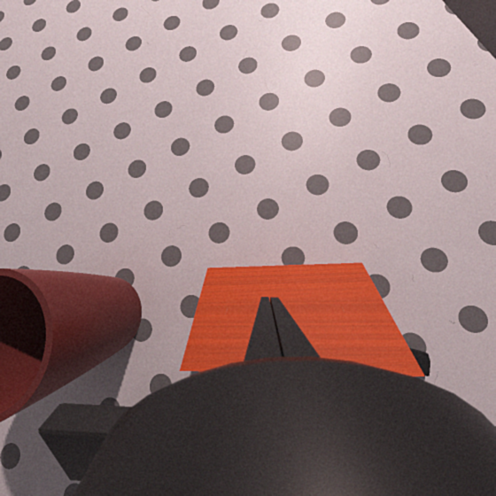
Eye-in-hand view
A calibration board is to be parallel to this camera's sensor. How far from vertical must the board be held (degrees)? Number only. 80
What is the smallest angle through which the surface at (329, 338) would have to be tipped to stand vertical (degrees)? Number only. 50
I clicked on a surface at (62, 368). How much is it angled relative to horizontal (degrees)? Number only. 89
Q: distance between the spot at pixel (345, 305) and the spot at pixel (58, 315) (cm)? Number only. 20.1
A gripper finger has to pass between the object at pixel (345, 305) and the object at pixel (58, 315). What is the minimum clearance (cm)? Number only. 6.7
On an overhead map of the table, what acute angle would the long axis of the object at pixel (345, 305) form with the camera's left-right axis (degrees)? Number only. 2
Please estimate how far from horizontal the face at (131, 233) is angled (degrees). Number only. 0
